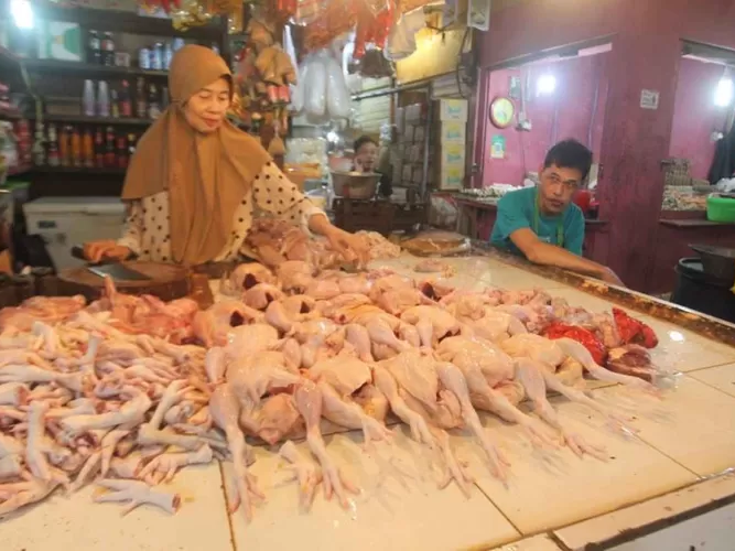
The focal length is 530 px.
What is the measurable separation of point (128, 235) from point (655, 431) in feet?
7.55

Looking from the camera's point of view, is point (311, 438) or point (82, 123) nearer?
point (311, 438)

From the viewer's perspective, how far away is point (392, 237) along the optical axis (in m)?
3.30

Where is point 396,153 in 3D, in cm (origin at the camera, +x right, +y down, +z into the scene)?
(42, -176, 763)

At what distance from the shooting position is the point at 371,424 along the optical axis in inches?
41.2

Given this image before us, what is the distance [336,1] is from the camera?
3.07 metres

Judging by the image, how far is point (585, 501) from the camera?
925mm

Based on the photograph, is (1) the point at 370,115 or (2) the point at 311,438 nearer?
(2) the point at 311,438

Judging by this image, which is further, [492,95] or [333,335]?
[492,95]

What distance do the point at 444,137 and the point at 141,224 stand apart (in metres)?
4.86

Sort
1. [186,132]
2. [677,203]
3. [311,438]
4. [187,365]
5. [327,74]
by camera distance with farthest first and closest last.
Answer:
1. [677,203]
2. [327,74]
3. [186,132]
4. [187,365]
5. [311,438]

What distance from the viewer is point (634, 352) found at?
4.77 ft

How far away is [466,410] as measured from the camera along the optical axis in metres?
1.11

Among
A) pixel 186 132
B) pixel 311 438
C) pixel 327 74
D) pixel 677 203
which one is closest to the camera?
pixel 311 438

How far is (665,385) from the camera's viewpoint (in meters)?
1.37

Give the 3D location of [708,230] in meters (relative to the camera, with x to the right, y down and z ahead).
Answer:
(3.70, -0.48, 5.66)

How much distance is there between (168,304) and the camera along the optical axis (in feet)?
5.31

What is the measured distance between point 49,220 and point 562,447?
441cm

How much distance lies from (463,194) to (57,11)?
440 cm

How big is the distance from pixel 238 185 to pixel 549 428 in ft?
6.32

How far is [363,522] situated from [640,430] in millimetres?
679

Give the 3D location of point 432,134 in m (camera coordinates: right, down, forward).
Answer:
(0.85, -1.83, 6.87)

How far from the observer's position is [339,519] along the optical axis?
875mm
